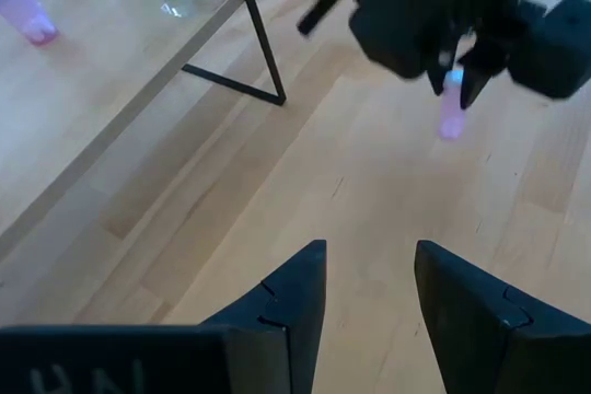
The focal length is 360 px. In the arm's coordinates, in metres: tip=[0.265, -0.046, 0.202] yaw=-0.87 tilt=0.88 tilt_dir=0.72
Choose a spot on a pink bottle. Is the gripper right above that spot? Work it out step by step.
Pink bottle: at (34, 31)
Going straight down, the gripper lands at: (358, 352)
Offset right in the image ~ -0.251 m
Offset up in the image ~ 0.216 m
Image right, in the arm's axes = (cos(yaw), sin(yaw)) = (cos(-0.87), sin(-0.87)) = (0.645, -0.764)
Image up, in the arm's axes = (-sin(yaw), cos(yaw)) = (0.764, 0.645)
Move = offset right * image right + offset up * image up = -0.251 * (0.645, -0.764) + 0.216 * (0.764, 0.645) = (0.003, 0.331) m
Target = tip + move = (0.265, -0.046) + (0.003, 0.331) = (0.268, 0.285) m
Length of the move = sqrt(0.003**2 + 0.331**2) = 0.331 m
Lined up (within 0.02 m)? 0.331 >= 0.02, so no
